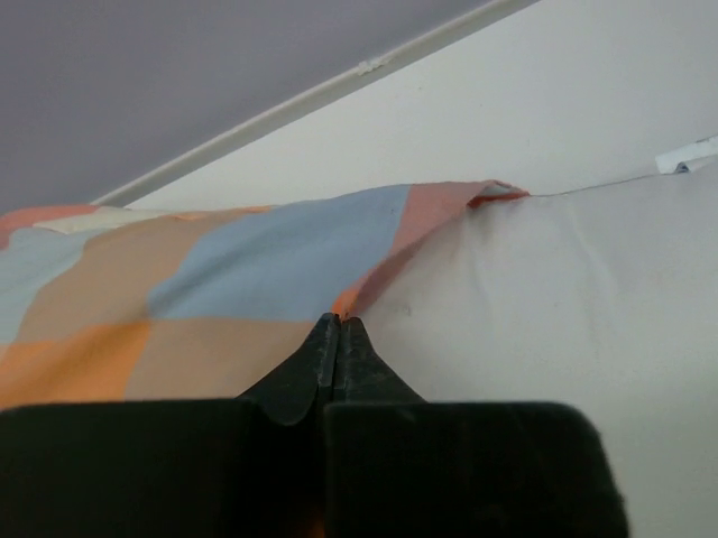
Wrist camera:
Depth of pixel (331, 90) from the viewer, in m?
0.499 meters
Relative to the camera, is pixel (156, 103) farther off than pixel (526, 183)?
yes
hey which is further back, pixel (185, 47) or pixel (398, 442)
pixel (185, 47)
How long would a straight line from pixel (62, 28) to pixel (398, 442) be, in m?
0.509 meters
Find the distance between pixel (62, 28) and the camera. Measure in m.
0.393 meters
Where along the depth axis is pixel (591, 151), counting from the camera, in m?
0.354 meters
